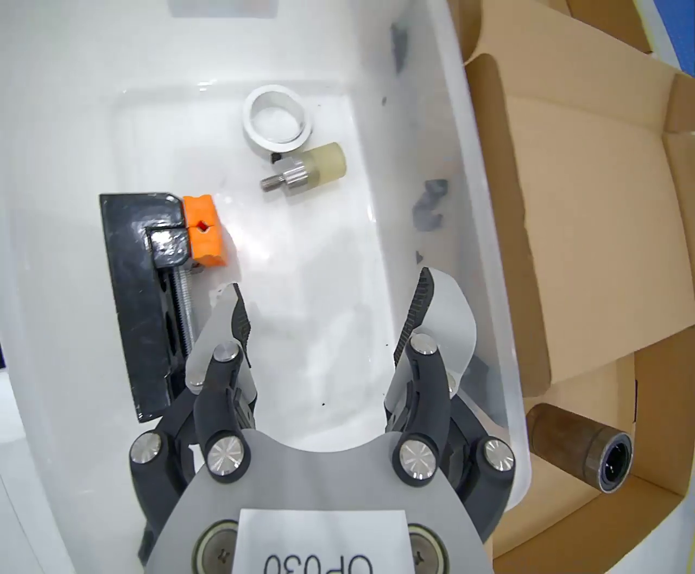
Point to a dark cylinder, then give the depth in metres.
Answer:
[581,449], 0.195 metres

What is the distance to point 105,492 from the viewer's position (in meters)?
0.16

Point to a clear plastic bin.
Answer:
[478, 218]

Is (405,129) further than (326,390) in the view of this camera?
No

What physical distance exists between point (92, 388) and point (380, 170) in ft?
0.76

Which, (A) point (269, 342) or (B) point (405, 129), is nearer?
(B) point (405, 129)

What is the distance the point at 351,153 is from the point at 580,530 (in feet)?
1.46

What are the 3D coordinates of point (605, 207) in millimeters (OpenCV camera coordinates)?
(213, -64, 186)

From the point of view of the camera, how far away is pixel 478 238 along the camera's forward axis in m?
0.12

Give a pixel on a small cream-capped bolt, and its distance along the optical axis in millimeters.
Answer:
(307, 168), 174 millimeters

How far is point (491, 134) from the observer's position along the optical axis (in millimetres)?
120

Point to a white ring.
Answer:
[277,120]

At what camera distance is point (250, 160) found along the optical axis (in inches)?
7.12

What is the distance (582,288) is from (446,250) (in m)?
0.12

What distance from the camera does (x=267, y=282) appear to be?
18.1 cm

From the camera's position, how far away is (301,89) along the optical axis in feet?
0.62

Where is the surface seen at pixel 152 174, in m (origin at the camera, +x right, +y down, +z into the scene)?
(-0.118, -0.074, 0.168)

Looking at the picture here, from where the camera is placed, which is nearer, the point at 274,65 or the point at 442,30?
the point at 442,30

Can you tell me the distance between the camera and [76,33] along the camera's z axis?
14.5 cm

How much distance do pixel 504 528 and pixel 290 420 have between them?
0.25 m

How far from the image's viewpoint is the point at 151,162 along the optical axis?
0.550 ft
